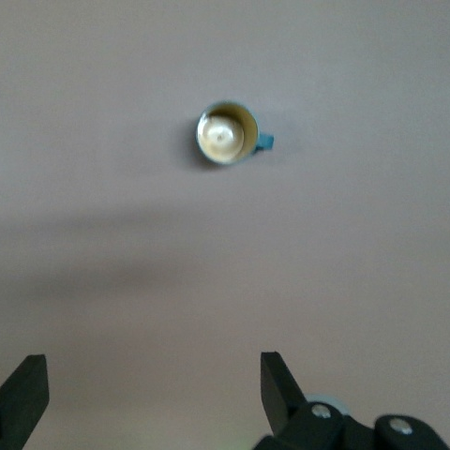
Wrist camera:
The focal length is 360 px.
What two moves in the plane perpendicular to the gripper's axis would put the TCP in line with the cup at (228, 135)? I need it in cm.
Right 8.8 centimetres; up 15.2 centimetres
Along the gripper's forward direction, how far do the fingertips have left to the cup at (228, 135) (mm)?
404 millimetres
